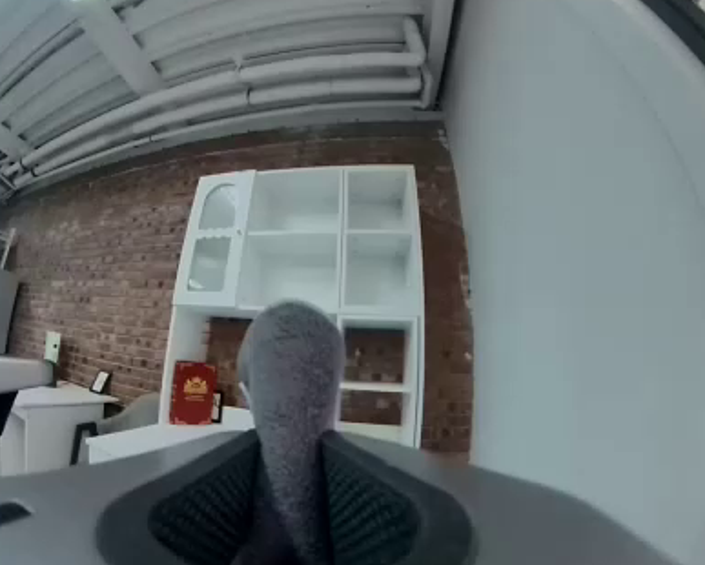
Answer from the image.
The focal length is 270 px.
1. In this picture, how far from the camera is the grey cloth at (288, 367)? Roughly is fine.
109 mm.
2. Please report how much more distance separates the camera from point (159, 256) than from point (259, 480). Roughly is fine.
1336 mm.
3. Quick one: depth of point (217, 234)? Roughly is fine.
1089 mm.
